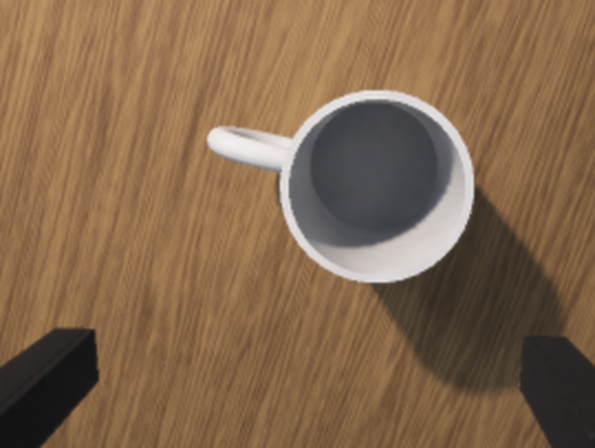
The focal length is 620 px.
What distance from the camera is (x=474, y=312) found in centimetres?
31.5

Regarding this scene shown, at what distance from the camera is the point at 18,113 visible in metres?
0.323

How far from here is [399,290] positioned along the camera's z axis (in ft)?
1.042

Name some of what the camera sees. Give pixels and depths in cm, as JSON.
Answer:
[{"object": "mug", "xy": [366, 184], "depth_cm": 30.6}]

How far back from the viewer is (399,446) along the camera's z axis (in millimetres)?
333

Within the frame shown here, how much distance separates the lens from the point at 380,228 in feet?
1.013

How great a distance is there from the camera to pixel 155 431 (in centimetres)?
34.7
